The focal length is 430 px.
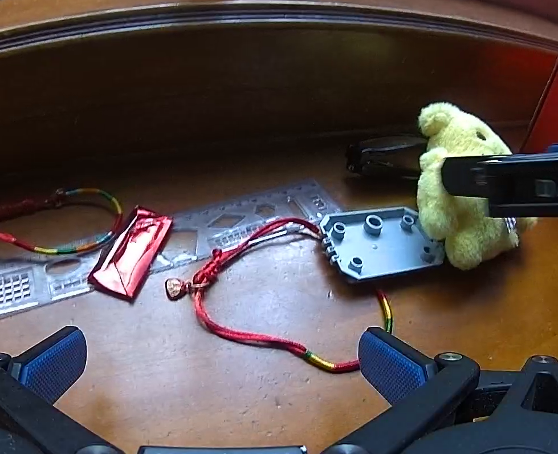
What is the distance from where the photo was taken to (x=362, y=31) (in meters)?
0.25

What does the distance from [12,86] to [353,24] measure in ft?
0.67

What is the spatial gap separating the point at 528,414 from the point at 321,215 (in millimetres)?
185

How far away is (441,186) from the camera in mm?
212

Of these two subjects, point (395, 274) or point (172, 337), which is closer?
point (172, 337)

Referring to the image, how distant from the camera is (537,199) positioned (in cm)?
15.1

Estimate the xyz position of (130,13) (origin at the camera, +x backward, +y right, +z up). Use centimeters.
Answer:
(-20.2, -7.8, 11.7)

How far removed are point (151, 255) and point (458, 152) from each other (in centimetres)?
17.4

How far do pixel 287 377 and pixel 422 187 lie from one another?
0.12 m

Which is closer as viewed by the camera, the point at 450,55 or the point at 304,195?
the point at 304,195

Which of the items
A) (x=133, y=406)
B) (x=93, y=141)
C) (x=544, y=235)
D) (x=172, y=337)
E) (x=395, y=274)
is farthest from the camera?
(x=544, y=235)

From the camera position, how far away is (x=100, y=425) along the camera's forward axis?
0.485ft

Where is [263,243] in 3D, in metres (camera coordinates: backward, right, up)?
(-0.226, -0.008, -0.009)

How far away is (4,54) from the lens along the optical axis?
17.5 centimetres

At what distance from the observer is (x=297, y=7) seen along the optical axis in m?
0.23

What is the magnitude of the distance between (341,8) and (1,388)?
264mm

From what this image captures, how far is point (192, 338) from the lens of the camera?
18.2cm

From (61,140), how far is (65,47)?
0.06m

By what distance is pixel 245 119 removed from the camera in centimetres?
26.7

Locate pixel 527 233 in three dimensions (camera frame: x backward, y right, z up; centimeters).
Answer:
(-26.6, 17.6, -0.4)

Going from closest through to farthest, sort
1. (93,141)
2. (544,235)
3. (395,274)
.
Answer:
(395,274)
(93,141)
(544,235)

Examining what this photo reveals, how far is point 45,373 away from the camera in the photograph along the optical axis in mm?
99

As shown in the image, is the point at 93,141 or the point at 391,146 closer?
the point at 93,141
